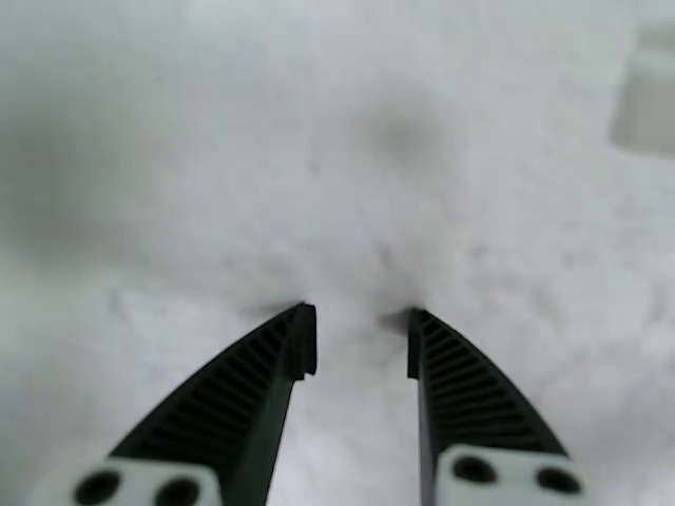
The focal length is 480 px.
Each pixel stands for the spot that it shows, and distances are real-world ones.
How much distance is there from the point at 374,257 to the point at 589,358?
8.1 cm

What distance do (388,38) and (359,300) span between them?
7.5 centimetres

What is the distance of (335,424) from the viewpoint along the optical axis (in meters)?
0.177

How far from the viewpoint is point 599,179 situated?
0.127m

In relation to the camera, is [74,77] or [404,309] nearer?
[74,77]

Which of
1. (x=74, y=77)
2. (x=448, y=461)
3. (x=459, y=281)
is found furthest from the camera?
(x=459, y=281)

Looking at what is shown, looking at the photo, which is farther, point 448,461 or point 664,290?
point 664,290

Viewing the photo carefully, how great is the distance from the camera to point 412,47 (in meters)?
0.111

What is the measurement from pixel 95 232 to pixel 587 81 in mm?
135

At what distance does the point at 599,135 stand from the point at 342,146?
0.065 meters

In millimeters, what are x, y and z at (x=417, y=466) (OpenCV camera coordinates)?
(31, 84, 187)

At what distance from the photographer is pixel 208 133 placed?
121 mm

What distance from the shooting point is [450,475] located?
73 mm

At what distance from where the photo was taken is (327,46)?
111mm

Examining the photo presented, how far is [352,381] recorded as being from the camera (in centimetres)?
16.6

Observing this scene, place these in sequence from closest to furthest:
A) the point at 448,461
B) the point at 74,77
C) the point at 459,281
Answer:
the point at 448,461 < the point at 74,77 < the point at 459,281

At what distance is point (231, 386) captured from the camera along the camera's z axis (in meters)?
0.100

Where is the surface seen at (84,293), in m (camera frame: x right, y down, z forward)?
(-0.078, 0.013, 0.148)

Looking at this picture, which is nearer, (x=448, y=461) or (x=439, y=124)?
(x=448, y=461)

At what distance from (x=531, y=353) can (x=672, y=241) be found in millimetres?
53

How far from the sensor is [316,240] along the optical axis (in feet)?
0.451

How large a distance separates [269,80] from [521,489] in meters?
0.098

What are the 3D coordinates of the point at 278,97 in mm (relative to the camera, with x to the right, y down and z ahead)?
(-14, -38, 117)
